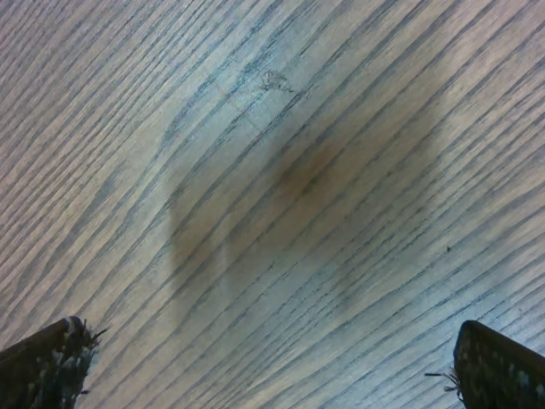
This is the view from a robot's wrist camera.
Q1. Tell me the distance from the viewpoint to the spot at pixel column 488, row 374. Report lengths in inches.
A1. About 3.1 inches

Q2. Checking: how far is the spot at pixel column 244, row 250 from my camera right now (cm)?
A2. About 16.9 centimeters

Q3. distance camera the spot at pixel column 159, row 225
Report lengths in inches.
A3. About 6.7 inches

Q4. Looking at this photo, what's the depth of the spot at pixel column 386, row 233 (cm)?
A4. About 16.1 centimeters

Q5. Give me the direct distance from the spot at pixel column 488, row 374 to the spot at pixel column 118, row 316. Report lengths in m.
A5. About 0.161 meters

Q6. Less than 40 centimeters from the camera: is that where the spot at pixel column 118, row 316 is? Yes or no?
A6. Yes

